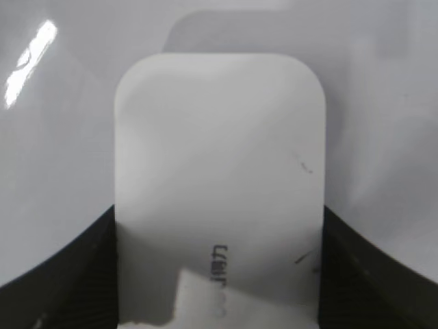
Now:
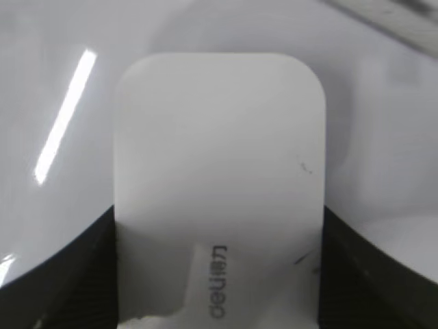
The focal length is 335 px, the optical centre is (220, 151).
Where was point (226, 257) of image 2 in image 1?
moved
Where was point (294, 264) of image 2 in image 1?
moved
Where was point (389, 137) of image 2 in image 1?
out of view
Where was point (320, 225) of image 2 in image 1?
on the gripper
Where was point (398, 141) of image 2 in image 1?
out of view
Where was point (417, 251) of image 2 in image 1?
out of view
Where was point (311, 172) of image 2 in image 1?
moved
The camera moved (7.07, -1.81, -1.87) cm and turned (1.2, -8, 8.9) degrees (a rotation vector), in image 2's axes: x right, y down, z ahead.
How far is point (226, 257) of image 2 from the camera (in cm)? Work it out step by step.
In image 1: it moved, so can't triangulate
Depth by eye: about 9.8 cm
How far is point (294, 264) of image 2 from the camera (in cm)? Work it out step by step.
In image 1: it moved, so can't triangulate
Depth by eye: about 9.9 cm
